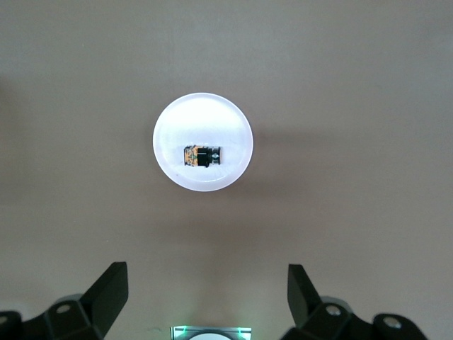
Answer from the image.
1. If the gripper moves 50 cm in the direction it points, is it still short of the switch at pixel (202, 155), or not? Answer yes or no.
No
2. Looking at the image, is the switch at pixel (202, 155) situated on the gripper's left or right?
Left
